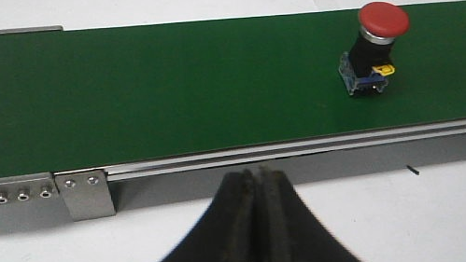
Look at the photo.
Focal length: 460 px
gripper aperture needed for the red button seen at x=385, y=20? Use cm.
3.6
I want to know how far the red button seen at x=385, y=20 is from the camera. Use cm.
34.5
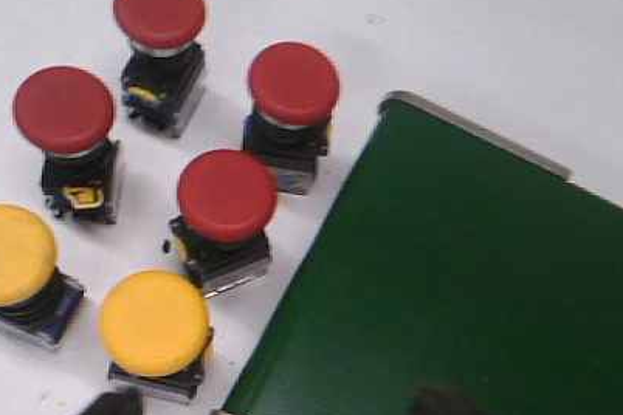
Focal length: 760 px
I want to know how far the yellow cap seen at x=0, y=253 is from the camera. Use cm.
26.7
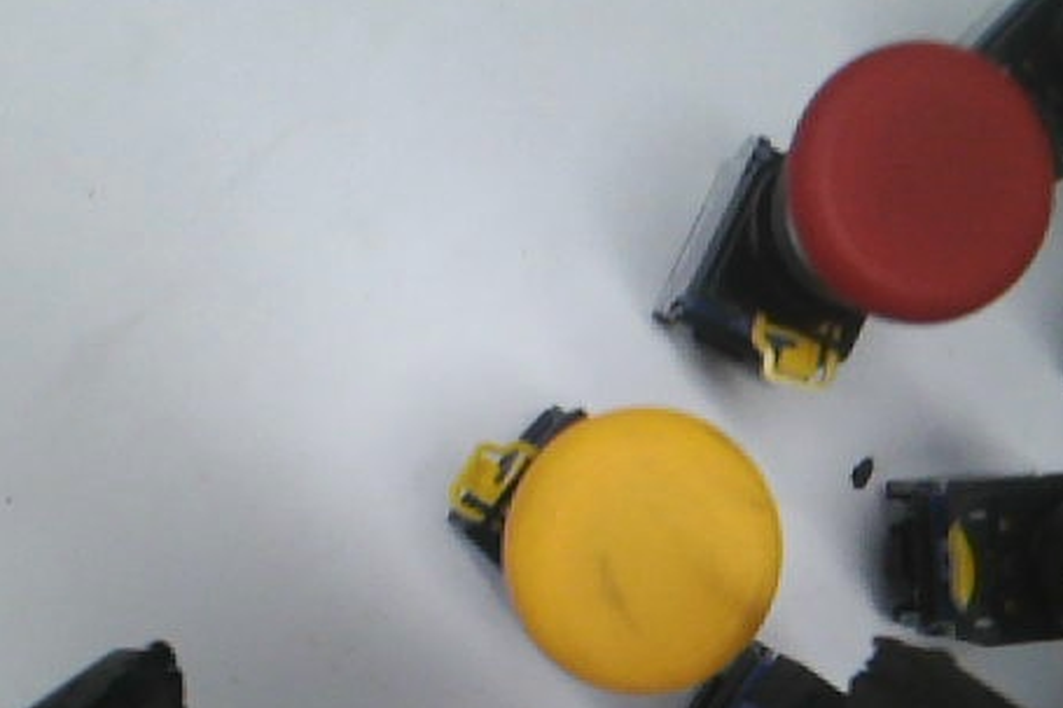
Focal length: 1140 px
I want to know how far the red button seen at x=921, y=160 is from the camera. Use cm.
15.8
